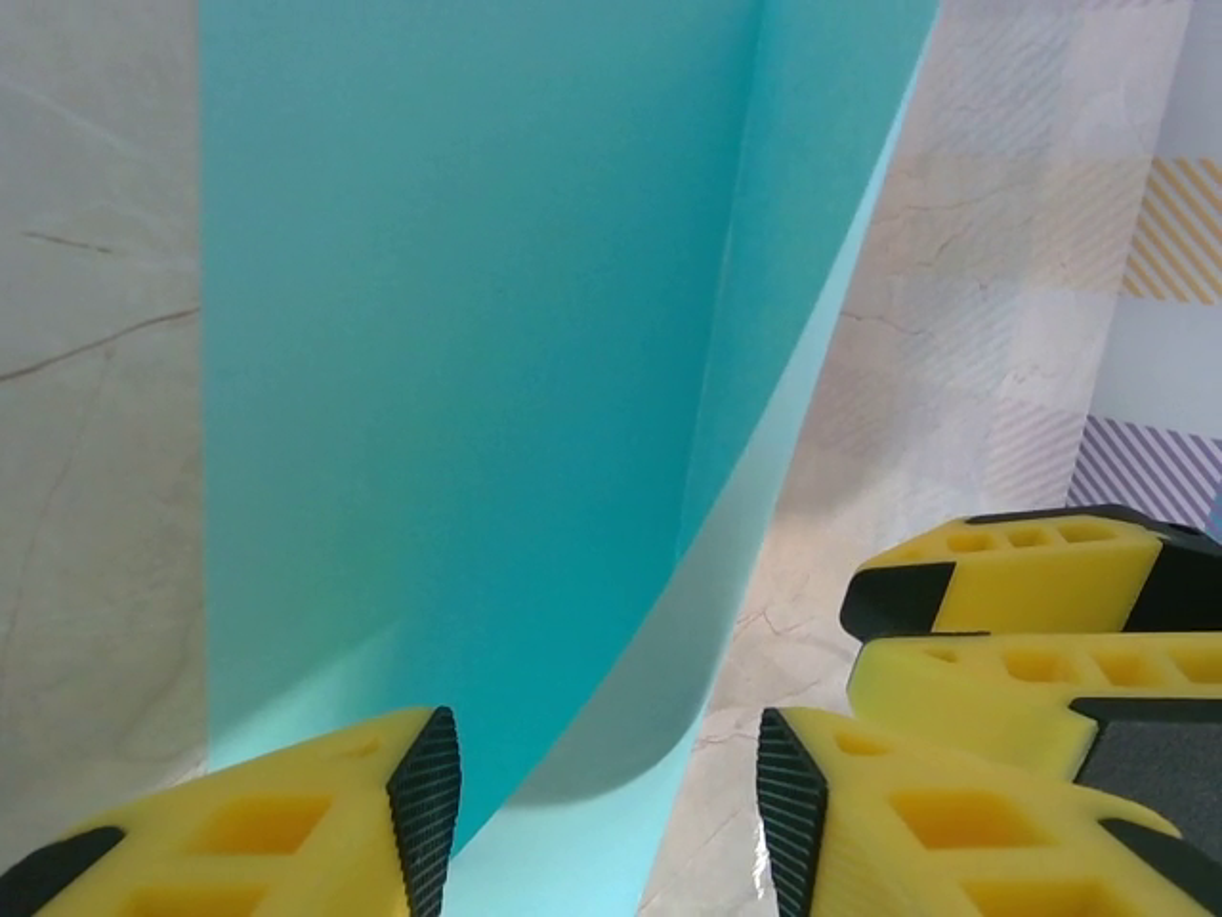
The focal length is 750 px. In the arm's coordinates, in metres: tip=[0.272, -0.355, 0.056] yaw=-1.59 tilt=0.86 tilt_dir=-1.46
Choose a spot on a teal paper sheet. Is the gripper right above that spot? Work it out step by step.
Teal paper sheet: pixel (524, 239)
Spot straight below the gripper: (429, 638)
Gap right in the picture: about 0.021 m
Gap up in the picture: about 0.057 m
Picture right, in the arm's axes = (cos(yaw), sin(yaw)) = (cos(-1.59), sin(-1.59)) = (-0.019, -1.000)
Picture up, in the arm's axes = (-sin(yaw), cos(yaw)) = (1.000, -0.019)
Move = gap right * picture right + gap up * picture up = 0.021 * (-0.019, -1.000) + 0.057 * (1.000, -0.019) = (0.057, -0.022) m
New position = tip + move = (0.272, -0.355) + (0.057, -0.022) = (0.329, -0.377) m
Length of the move = sqrt(0.057^2 + (-0.022)^2) = 0.061 m
Lined up (within 0.02 m)? 0.061 >= 0.02, so no
